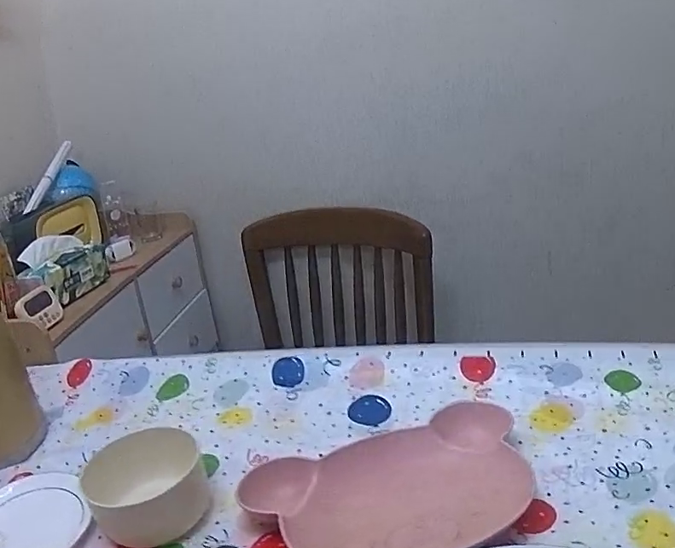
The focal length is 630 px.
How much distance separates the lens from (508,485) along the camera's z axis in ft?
1.518

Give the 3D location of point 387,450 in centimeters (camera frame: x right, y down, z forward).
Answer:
(4.2, 15.0, 52.6)

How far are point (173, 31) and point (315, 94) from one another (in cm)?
36.7

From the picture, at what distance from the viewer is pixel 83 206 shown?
50.14 inches

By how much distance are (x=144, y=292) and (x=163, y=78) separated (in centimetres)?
50.7

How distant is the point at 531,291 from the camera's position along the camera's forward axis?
4.499ft

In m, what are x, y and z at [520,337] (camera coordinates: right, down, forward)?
(0.416, 0.140, 1.411)

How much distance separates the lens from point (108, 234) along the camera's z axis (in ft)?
4.472

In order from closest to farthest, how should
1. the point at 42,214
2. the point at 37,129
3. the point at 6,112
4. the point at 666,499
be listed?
the point at 666,499 → the point at 42,214 → the point at 6,112 → the point at 37,129

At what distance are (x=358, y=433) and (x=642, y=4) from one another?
3.533ft

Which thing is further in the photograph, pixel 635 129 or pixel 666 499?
pixel 635 129

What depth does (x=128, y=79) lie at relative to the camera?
1.392 m

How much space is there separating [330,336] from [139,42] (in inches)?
32.82

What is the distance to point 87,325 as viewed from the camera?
1.017 metres

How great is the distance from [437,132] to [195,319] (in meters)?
0.662

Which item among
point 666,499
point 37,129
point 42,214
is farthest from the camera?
point 37,129

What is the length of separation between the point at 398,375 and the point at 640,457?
0.281 m

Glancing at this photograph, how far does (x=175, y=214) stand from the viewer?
4.845ft

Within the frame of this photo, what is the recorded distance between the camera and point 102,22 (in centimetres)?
135.7

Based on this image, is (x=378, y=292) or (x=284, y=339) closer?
(x=378, y=292)

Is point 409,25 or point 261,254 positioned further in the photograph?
point 261,254

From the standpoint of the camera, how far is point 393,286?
4.393 ft

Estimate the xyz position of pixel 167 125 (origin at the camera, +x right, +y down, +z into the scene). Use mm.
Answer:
(-396, -350, 1412)
